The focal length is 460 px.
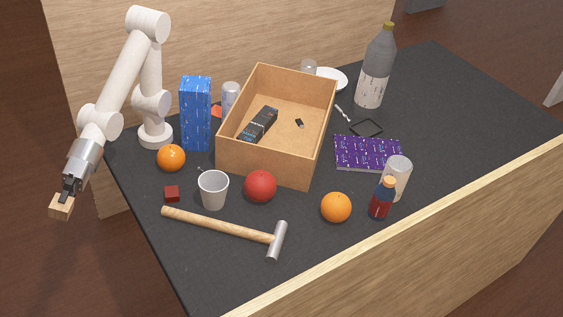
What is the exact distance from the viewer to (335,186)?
4.066 ft

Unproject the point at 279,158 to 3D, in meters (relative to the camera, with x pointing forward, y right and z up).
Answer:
(1.156, -0.004, -0.001)

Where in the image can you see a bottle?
(375, 73)

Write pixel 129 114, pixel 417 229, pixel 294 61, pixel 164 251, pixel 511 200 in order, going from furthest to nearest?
pixel 294 61
pixel 129 114
pixel 511 200
pixel 164 251
pixel 417 229

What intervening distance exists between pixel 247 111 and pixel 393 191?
1.817 ft

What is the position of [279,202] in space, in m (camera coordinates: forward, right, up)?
(1.176, -0.004, -0.115)

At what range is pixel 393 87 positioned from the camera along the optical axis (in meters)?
1.625

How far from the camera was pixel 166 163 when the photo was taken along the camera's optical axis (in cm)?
117.2

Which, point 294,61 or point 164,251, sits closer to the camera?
point 164,251

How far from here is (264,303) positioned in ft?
2.303

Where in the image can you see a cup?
[213, 184]

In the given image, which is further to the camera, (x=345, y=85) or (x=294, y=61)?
(x=294, y=61)

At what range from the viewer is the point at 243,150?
3.832 ft

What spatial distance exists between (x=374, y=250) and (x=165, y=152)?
61.4 cm

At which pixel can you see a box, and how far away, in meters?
(259, 125), 1.330 meters

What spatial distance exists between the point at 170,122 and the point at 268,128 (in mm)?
293

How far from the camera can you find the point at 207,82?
3.872 feet

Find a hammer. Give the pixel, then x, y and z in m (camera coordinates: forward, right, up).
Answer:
(234, 229), at (1.070, -0.110, -0.168)

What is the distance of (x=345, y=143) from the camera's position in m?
1.347

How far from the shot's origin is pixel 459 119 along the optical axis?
1.524 meters

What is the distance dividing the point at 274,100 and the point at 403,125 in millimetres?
425
